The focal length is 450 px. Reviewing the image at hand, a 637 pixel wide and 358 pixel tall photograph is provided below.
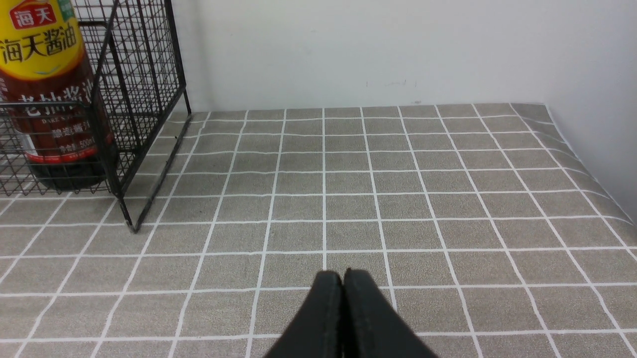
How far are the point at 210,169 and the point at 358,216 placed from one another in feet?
0.543

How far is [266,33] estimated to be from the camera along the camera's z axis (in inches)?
20.70

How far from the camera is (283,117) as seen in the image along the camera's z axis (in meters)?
0.560

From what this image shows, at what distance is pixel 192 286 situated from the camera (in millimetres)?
330

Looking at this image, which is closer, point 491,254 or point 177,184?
point 491,254

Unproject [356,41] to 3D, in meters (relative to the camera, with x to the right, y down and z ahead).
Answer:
(0.034, -0.172, 0.531)

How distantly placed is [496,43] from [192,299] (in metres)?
0.440

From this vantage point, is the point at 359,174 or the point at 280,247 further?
the point at 359,174

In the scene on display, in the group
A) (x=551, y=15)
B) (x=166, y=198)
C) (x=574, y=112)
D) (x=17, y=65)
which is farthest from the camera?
(x=574, y=112)

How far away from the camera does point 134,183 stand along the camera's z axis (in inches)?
17.32

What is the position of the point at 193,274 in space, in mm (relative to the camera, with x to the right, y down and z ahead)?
(-101, 65, 339)

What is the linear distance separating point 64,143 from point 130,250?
95mm

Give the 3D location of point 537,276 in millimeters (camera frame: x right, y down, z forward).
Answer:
(154, 66, 334)

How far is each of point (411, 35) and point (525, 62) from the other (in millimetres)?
144

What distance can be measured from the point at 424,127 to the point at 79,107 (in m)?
0.362

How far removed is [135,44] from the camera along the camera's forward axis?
518 mm

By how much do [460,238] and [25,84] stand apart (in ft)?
1.102

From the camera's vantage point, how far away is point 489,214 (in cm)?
39.7

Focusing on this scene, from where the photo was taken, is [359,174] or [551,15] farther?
[551,15]

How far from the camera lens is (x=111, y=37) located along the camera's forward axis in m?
0.358

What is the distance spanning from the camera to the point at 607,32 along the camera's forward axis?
1.712ft

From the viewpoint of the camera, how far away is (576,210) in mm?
401

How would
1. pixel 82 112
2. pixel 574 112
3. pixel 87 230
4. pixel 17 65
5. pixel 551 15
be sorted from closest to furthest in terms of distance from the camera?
pixel 17 65 < pixel 82 112 < pixel 87 230 < pixel 551 15 < pixel 574 112
